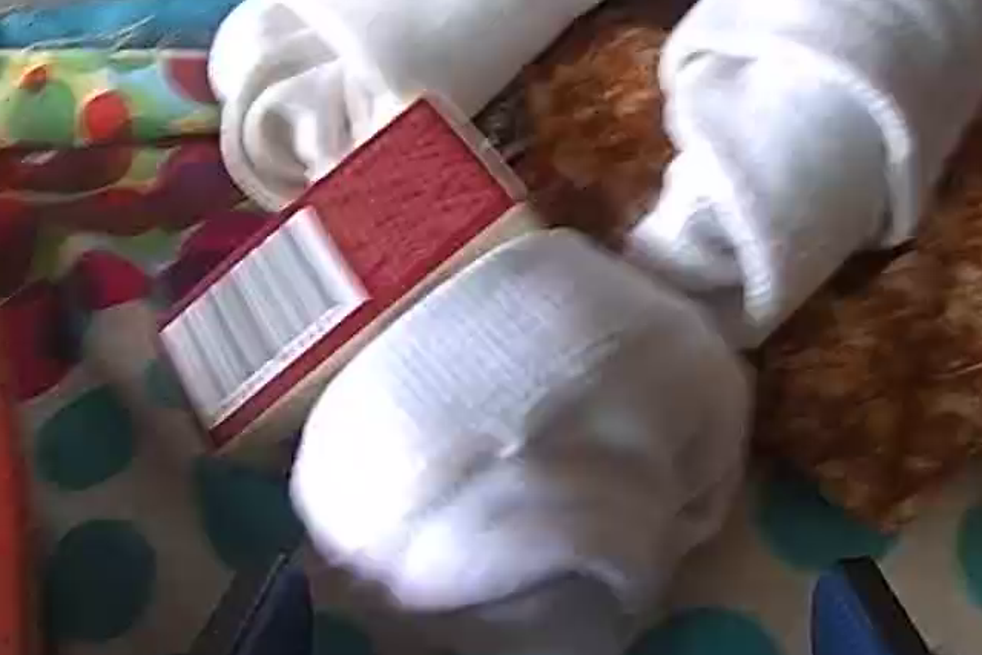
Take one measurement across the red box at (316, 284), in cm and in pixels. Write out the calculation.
Physical size: about 5.8 cm
Edges: (185, 387), (490, 150)
Size in pixels = sqrt((490 - 185)^2 + (387 - 150)^2) = 386 px
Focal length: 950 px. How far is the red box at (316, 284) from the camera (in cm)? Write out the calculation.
Distance from the camera = focal length * physical size / size in pixels = 950 * 5.8 / 386 = 14.3 cm
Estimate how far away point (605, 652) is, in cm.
12.2
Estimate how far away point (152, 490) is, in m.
0.153
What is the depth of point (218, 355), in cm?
13.4
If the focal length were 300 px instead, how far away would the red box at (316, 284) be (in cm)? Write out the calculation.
Distance from the camera = focal length * physical size / size in pixels = 300 * 5.8 / 386 = 4.5 cm
